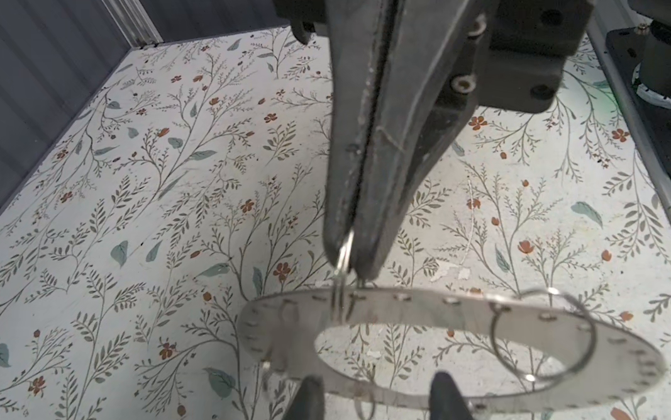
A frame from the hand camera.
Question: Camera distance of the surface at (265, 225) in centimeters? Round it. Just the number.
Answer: 42

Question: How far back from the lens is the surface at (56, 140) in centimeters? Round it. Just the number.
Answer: 65

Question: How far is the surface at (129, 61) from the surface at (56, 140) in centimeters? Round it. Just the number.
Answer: 17

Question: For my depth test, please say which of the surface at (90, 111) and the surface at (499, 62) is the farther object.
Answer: surface at (90, 111)

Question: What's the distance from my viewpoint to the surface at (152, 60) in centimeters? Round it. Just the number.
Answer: 70

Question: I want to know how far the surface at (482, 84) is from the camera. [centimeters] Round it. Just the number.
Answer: 14

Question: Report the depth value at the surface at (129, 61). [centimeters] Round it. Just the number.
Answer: 72

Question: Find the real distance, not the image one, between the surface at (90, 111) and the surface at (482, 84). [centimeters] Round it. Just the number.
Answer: 66

